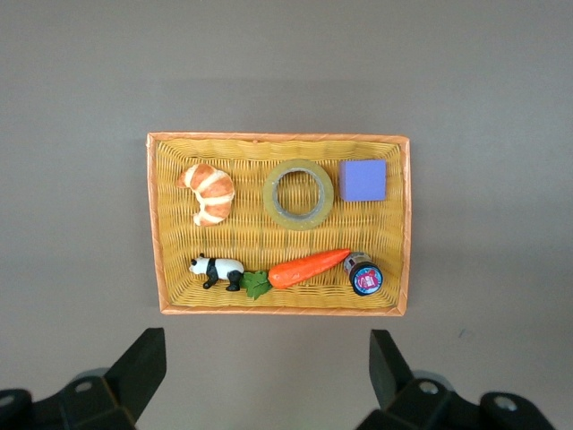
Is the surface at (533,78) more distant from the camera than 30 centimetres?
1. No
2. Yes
2
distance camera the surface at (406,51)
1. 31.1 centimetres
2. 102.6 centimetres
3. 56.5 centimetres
3
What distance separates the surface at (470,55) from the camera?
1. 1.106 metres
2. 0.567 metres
2
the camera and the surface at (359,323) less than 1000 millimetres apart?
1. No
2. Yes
2
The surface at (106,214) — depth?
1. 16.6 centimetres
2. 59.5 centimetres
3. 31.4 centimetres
2
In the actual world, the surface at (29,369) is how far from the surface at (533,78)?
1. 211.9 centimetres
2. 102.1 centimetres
2
